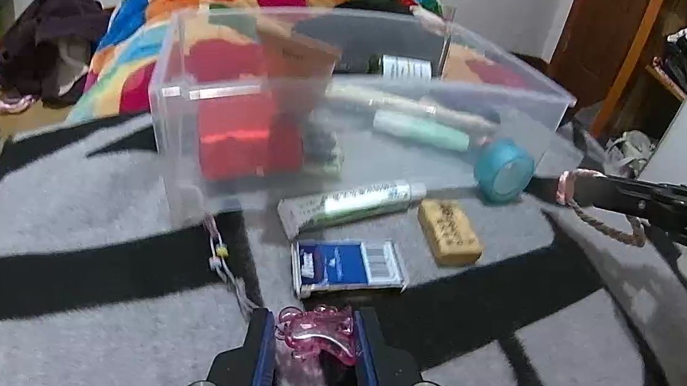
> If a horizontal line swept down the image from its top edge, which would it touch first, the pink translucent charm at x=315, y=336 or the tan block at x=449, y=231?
the tan block
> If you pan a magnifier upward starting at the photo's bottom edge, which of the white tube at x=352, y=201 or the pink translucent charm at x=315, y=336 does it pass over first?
the pink translucent charm
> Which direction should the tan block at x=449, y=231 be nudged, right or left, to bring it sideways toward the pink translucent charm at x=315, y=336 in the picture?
left
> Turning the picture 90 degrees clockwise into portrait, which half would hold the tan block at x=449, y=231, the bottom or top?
bottom
